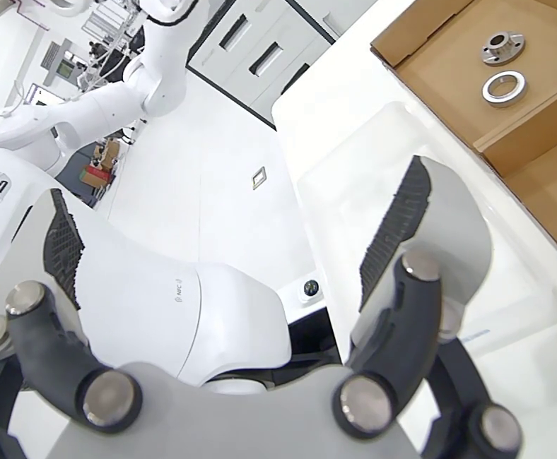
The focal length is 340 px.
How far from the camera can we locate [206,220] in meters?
2.769

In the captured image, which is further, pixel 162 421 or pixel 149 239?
pixel 149 239

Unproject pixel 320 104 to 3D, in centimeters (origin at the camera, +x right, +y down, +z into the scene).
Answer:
(9.0, -28.7, 77.4)

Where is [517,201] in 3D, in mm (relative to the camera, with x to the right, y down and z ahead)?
(262, -29, 394)

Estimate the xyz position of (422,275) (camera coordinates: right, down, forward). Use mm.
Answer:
(30, 10, 79)

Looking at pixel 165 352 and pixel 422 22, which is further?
pixel 422 22

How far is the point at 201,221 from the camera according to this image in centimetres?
281.7

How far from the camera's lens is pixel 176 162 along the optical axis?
3695 millimetres

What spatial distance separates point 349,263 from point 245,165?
214.7 cm

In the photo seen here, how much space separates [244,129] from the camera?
9.215 ft

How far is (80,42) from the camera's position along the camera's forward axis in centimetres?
489.1

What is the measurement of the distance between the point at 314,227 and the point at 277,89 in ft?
1.992

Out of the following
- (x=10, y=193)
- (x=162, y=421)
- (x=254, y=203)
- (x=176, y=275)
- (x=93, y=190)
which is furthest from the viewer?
(x=93, y=190)

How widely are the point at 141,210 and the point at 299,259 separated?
104.49 inches

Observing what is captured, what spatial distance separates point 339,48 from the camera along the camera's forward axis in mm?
790

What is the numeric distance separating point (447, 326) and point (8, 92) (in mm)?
7074

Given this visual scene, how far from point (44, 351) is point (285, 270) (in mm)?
1775

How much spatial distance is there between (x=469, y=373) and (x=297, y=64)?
3.466 feet

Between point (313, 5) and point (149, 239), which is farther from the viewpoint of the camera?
point (149, 239)

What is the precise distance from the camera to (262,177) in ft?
7.710

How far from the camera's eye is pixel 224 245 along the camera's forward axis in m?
2.406

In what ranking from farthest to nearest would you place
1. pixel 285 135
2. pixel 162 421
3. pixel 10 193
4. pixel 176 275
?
pixel 285 135, pixel 176 275, pixel 10 193, pixel 162 421

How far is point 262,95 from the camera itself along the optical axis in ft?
3.465
